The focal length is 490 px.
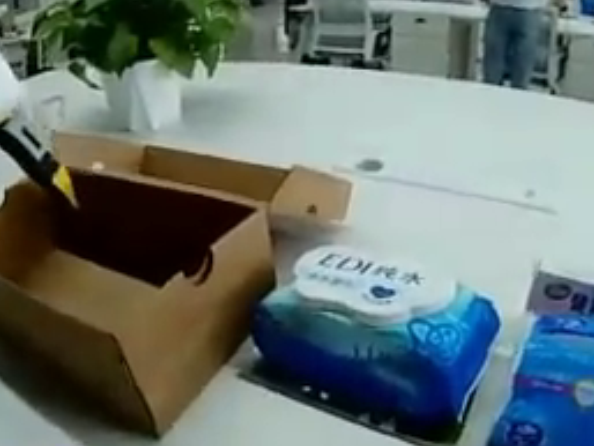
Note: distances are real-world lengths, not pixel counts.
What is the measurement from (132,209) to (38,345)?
15.5cm

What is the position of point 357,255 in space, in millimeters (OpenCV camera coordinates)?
(42, 23, 336)

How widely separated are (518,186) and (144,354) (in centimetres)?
49.0

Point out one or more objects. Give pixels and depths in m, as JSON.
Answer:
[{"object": "worktop", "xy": [583, 250], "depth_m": 0.427}, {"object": "blue wipe packs", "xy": [375, 324], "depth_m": 0.274}]

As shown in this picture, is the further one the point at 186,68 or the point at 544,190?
the point at 186,68

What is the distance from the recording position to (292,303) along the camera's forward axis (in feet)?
1.000

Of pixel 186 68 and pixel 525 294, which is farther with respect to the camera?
pixel 186 68

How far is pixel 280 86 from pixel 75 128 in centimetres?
45.4

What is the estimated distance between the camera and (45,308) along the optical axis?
27.4 centimetres

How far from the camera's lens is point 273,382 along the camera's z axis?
32.0 cm

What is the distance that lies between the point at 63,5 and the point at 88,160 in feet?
1.311

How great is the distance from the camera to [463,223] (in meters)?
0.492

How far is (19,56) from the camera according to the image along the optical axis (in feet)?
14.587

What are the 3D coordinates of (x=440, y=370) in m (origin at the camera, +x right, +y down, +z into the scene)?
(0.078, 0.082, 0.253)

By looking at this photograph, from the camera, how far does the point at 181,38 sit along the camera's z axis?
30.13 inches

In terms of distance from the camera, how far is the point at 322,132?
29.91 inches

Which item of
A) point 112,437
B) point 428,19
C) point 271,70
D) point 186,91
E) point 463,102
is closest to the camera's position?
point 112,437

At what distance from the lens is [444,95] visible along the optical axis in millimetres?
951
